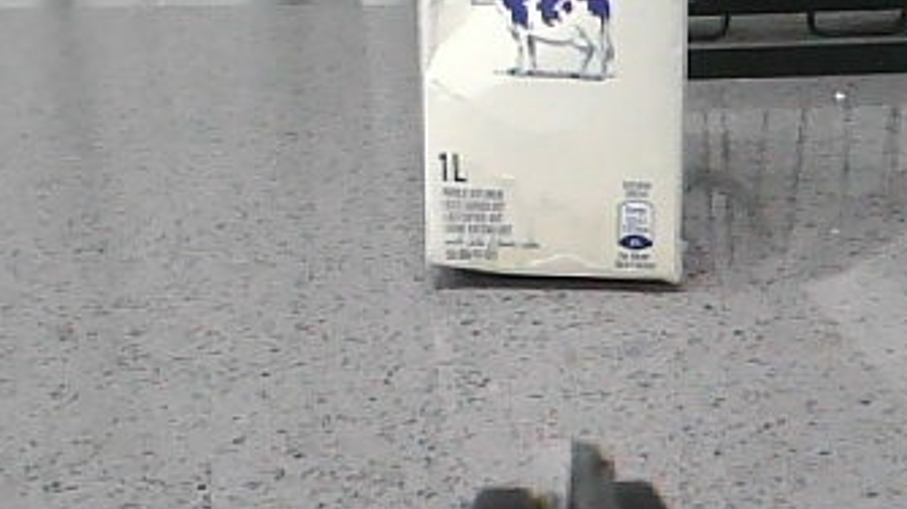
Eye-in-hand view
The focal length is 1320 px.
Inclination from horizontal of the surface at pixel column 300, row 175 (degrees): 0
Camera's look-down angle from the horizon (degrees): 22
